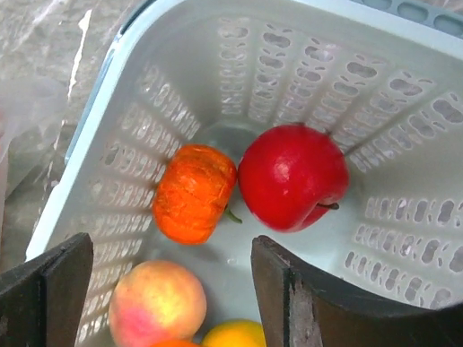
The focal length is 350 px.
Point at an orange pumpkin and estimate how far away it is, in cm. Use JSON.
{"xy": [195, 188], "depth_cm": 25.1}
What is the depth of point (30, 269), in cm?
9.7
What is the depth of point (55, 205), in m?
0.173
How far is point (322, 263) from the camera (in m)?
0.302
